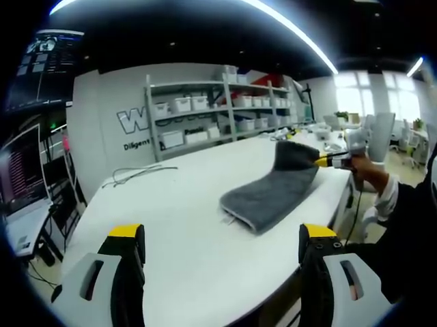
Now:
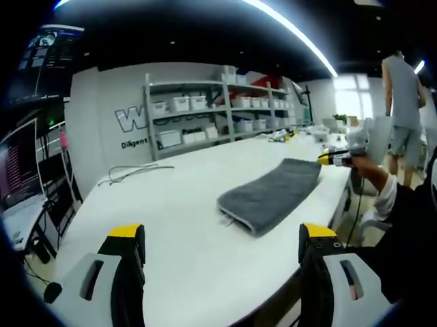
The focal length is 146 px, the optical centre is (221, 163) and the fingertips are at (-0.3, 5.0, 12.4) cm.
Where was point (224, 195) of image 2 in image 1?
[226, 194]
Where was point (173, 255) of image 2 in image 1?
[177, 254]
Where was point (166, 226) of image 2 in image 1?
[169, 226]
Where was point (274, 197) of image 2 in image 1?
[275, 196]
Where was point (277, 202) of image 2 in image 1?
[278, 200]
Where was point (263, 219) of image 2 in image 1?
[264, 217]
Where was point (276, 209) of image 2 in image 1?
[277, 207]
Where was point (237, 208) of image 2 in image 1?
[239, 207]
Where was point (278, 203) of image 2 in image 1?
[279, 201]
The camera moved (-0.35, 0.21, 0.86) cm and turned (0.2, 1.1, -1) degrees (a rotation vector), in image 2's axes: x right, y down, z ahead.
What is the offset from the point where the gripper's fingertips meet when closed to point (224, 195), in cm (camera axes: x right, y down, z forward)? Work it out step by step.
Same point in image 1: (226, 194)
Lens distortion: small
With the camera's turn undone = (226, 194) rotated by (-0.2, -1.1, 1) degrees = (223, 195)
Shift in x = 223 - 224 = -1 px, too small to triangulate
Depth ~ 37.7 cm
Right of the camera = (x - centre x) * depth / focal length = (224 - 221) * 37.7 / 146 = 0.8 cm
Down from the camera = (y - centre y) * depth / focal length = (195 - 163) * 37.7 / 146 = 8.3 cm
Offset = (right, down, depth) - fingertips = (0.8, 8.3, 37.7) - (-0.3, 5.0, 12.4) = (1.1, 3.3, 25.3) cm
Between the fingers? no
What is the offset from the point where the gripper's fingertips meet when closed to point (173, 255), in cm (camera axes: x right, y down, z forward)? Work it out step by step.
Same point in image 1: (177, 254)
Lens distortion: too large to triangulate
Depth ~ 22.2 cm
Right of the camera ~ -8.9 cm
Down from the camera ~ 17.2 cm
Offset = (right, down, depth) - fingertips = (-8.9, 17.2, 22.2) - (-0.3, 5.0, 12.4) = (-8.6, 12.2, 9.8) cm
Between the fingers? no
